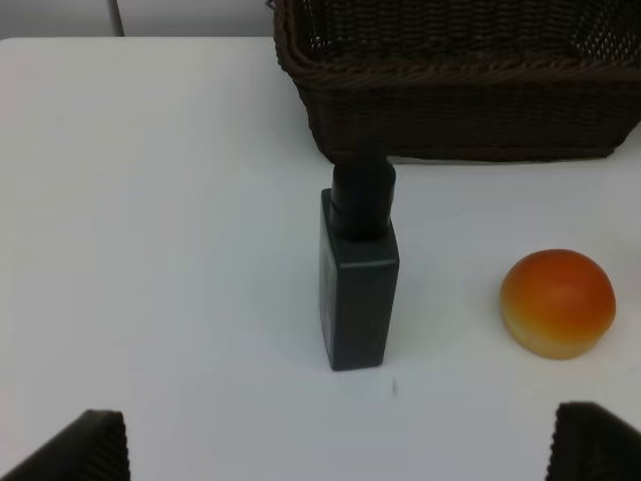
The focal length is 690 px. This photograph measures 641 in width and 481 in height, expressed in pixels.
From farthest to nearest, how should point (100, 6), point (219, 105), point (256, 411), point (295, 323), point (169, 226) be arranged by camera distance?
point (100, 6)
point (219, 105)
point (169, 226)
point (295, 323)
point (256, 411)

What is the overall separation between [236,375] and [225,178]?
0.600 feet

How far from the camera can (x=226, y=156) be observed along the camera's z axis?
1.873 feet

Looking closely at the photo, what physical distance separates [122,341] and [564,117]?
1.162ft

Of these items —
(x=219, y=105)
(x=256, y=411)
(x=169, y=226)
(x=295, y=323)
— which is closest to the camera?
(x=256, y=411)

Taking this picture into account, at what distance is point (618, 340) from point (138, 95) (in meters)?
0.438

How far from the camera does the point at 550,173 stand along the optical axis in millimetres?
568

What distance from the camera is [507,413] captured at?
419mm

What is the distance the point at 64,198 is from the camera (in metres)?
0.533

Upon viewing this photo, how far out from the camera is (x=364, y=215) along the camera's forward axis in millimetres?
331

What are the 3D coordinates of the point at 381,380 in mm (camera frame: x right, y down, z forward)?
(38, 87, 432)

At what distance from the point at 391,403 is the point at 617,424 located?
320mm

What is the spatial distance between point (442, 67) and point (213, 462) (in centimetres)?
28.9

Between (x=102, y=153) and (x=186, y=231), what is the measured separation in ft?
0.375

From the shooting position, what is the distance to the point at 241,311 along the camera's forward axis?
0.465m

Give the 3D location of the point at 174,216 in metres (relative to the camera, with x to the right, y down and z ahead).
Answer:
(-0.109, -0.018, 0.524)

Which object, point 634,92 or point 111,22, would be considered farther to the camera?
point 111,22

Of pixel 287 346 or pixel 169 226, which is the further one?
pixel 169 226

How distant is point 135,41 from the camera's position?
0.680 metres

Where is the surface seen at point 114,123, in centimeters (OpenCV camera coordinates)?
(-17.5, -9.9, 59.5)

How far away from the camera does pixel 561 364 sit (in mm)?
444

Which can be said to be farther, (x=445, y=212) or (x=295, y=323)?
(x=445, y=212)

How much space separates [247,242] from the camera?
50.8 centimetres
